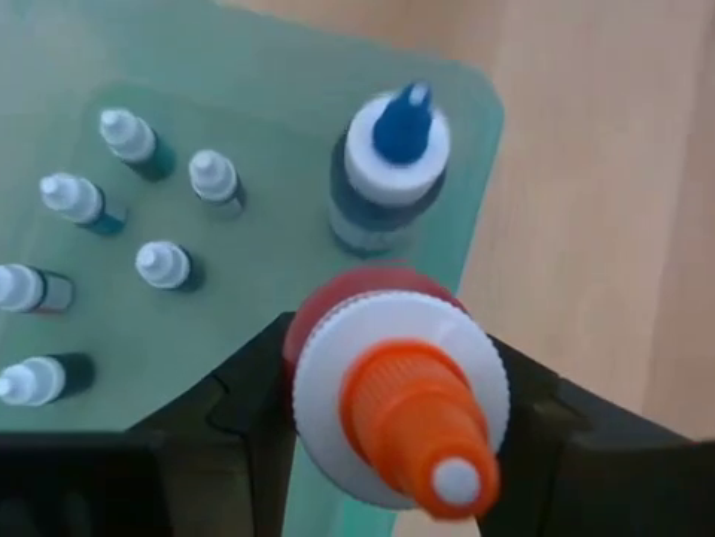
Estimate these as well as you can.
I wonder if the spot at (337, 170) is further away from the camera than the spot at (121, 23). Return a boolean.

false

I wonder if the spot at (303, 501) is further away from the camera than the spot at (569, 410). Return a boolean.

true

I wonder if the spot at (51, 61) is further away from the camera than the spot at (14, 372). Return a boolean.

true

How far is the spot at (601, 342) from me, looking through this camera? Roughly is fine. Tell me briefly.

Roughly 22cm from the viewpoint.

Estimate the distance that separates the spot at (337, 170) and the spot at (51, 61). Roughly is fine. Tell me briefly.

About 18cm apart.

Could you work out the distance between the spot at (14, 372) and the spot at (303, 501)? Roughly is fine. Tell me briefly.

Close to 12cm.

